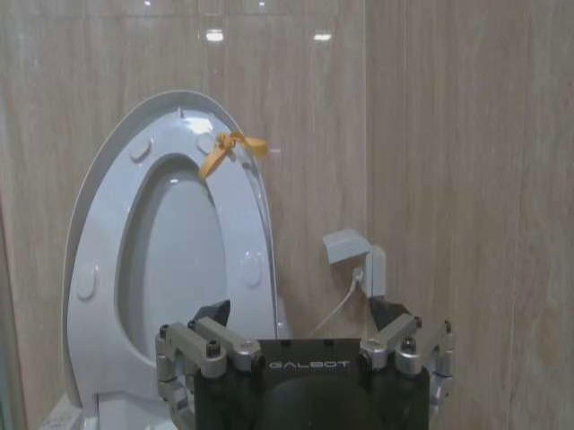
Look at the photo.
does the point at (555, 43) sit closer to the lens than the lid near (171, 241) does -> Yes
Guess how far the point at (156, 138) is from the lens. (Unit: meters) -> Around 0.580 meters
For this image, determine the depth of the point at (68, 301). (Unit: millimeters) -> Around 523 millimeters
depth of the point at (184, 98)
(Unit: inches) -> Around 23.9 inches
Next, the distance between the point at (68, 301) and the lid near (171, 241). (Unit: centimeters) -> Around 19.2 centimeters
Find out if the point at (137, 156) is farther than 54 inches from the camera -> No
